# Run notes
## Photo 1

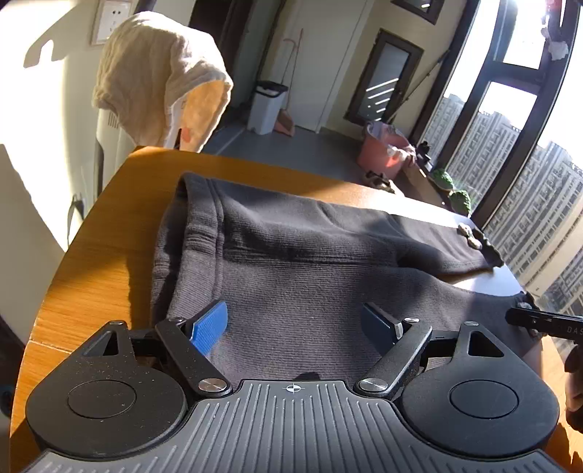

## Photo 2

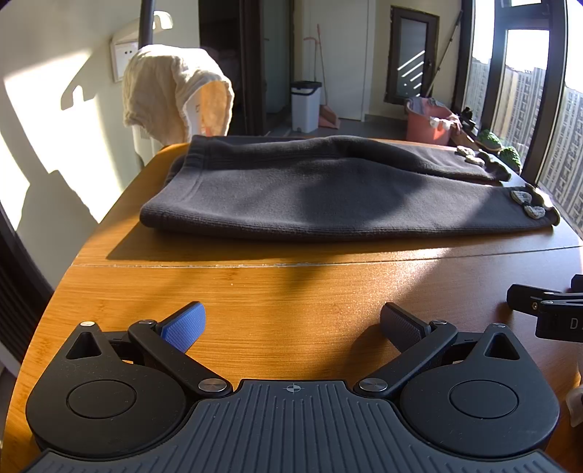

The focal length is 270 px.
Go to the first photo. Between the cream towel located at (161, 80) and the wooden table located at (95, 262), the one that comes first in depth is the wooden table.
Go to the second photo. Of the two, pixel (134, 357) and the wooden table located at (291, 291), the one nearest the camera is pixel (134, 357).
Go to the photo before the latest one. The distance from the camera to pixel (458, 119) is 155 cm.
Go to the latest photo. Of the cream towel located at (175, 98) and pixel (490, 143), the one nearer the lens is the cream towel located at (175, 98).
